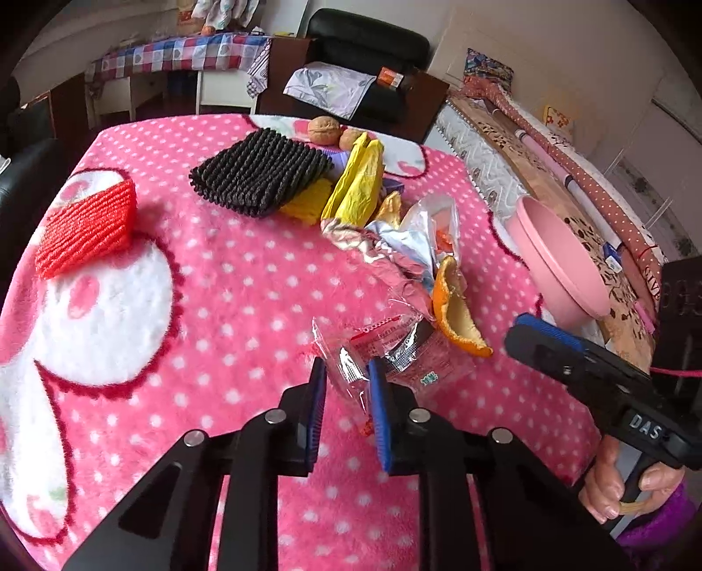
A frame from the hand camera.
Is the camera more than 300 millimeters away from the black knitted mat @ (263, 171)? No.
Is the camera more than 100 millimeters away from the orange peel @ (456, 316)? Yes.
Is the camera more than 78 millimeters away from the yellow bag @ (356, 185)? Yes.
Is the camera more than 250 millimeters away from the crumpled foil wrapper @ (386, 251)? No.
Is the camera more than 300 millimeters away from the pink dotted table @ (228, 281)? No.
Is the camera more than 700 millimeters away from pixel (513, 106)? Yes.
